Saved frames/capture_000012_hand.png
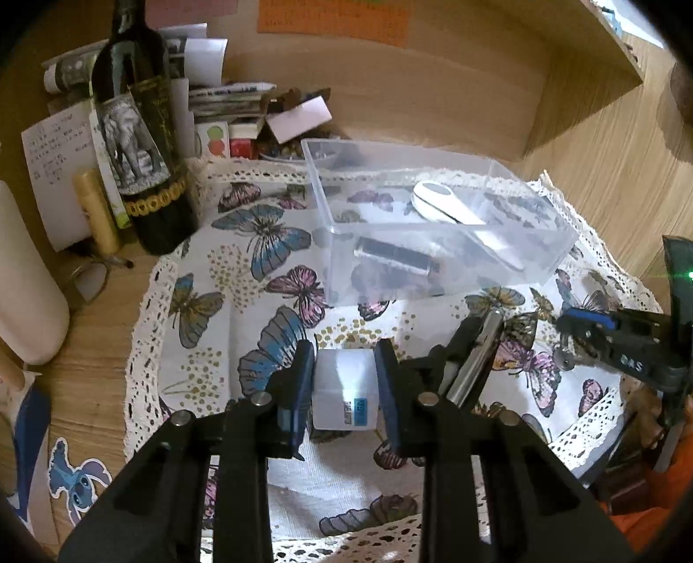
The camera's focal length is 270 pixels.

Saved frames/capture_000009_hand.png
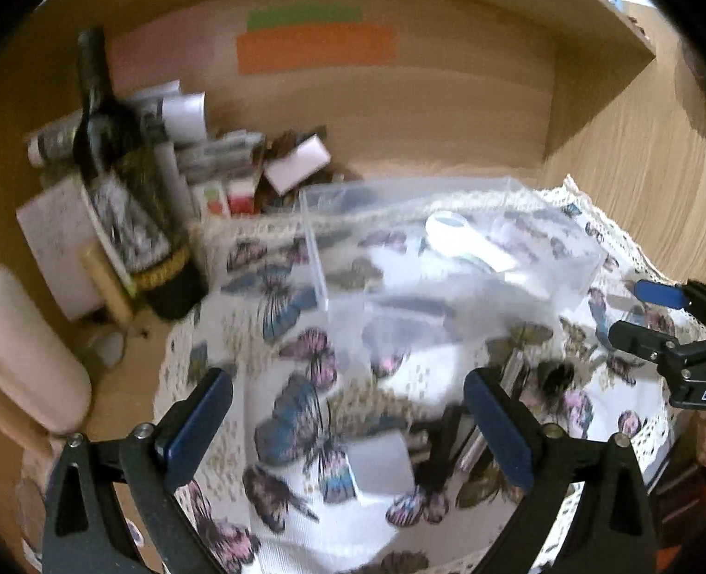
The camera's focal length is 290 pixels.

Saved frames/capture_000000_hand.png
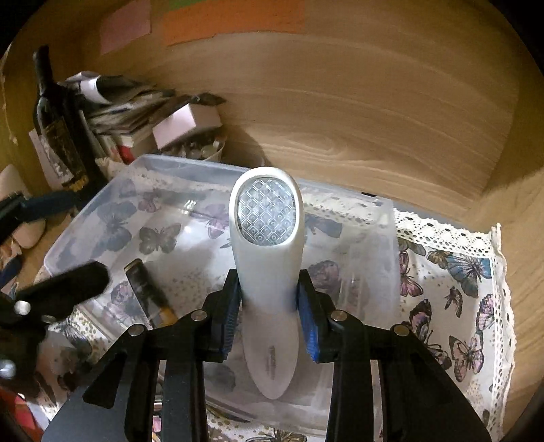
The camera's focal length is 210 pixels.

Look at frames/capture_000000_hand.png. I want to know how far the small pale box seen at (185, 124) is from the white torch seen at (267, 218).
7.7 in.
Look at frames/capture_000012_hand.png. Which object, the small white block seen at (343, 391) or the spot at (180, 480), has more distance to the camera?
The small white block seen at (343, 391).
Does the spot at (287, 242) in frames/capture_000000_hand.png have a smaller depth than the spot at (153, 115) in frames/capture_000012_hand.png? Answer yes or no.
Yes.
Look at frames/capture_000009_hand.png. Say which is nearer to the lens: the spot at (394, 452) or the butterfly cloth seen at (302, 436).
The spot at (394, 452).
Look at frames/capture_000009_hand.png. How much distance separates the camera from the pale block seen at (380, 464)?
4.8 in.
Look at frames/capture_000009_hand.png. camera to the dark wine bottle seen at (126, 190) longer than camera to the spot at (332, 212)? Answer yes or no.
No.
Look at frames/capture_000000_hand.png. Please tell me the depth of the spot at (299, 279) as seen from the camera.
4.2 in.
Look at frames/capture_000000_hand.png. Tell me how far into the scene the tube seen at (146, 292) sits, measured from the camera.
6.0 in.
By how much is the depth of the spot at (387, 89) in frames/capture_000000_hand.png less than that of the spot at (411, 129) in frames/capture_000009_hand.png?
7.2 in.
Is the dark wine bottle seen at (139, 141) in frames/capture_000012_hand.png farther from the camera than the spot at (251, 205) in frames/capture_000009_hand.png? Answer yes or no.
No.
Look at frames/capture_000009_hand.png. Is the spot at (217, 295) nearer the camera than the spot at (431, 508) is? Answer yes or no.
No.
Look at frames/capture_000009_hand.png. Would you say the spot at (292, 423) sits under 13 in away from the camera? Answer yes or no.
Yes.
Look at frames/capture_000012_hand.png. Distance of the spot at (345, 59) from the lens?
10.9 in.
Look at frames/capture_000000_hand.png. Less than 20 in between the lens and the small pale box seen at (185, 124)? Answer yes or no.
Yes.
